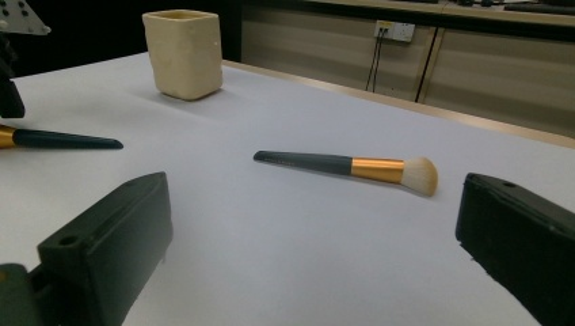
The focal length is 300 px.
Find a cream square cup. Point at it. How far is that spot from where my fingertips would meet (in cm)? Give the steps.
Where the fingertips would meet: at (309, 179), depth ≈ 11.2 cm
Cream square cup: at (182, 30), depth ≈ 36.8 cm
Ahead = object depth − fingertip depth = 36.8 − 11.2 = 25.6 cm
Right of the fingertips ≈ -13.9 cm
Down from the fingertips ≈ -17.2 cm
Straight-line distance = √(ahead² + right² + down²) = √(25.6² + (-13.9)² + (-17.2)²) = 33.8 cm
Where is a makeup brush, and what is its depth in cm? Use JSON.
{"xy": [412, 173], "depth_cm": 26.2}
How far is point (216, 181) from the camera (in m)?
0.269
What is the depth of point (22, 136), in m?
0.295
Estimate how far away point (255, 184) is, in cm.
26.8
